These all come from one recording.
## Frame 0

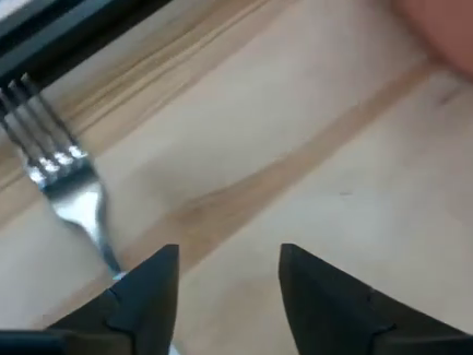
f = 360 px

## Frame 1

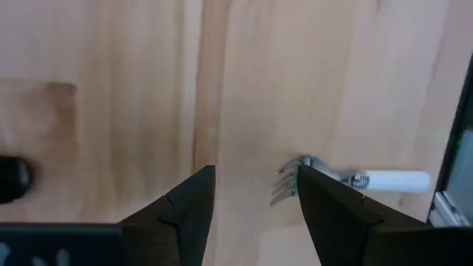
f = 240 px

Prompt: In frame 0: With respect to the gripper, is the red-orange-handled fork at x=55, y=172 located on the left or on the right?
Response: left

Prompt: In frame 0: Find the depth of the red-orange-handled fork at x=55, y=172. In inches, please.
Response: 5

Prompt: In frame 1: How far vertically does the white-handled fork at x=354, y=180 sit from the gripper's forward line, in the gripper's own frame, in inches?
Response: down 1

